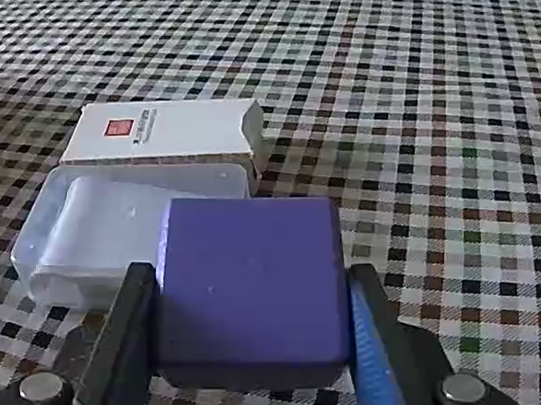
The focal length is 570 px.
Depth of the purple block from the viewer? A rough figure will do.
roughly 11 centimeters

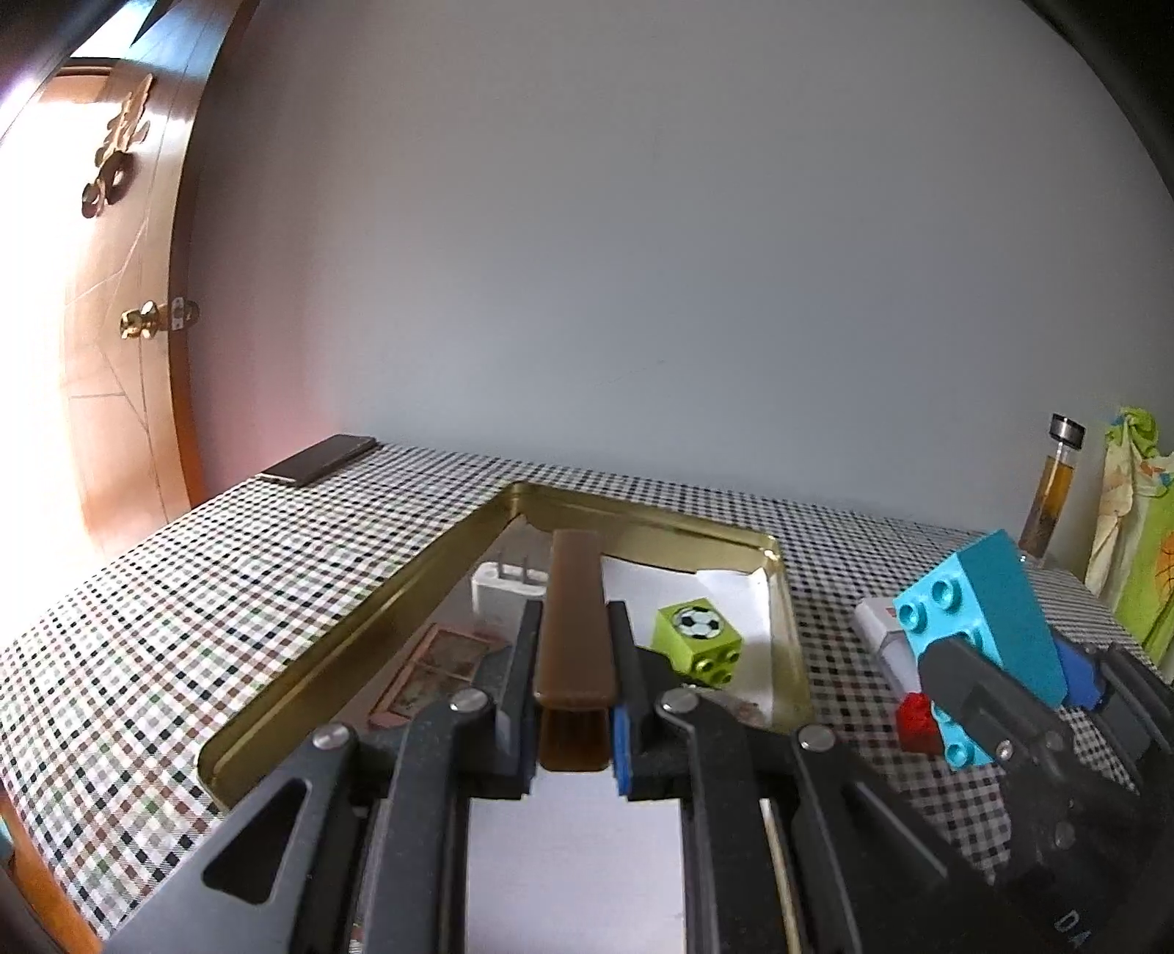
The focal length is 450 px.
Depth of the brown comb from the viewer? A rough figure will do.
roughly 9 centimeters

